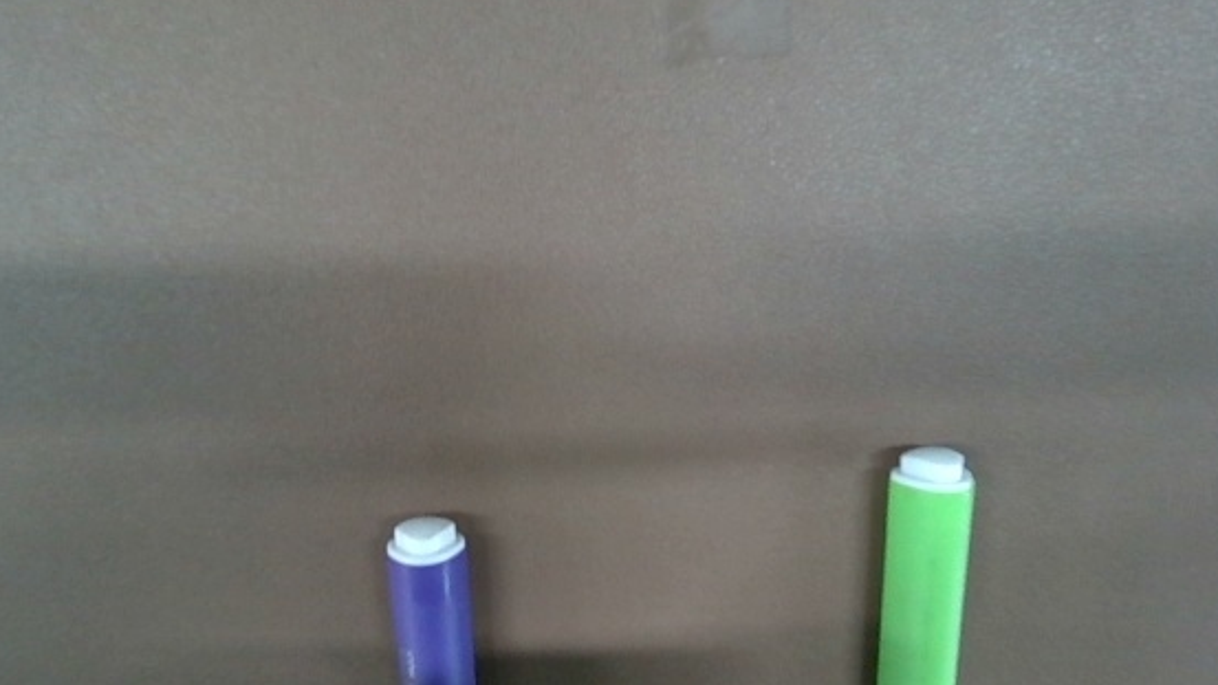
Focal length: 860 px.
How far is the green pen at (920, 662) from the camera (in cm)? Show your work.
Actual span ≈ 1.6 cm
Edges: (877, 659), (958, 665)
Apparent span = sqrt((958 - 877)^2 + (665 - 659)^2) = 81 px
Distance = focal length * actual span / apparent span = 860 * 1.6 / 81 = 17.0 cm
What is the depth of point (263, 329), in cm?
16.4
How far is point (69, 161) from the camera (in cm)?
15.6
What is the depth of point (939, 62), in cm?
15.4
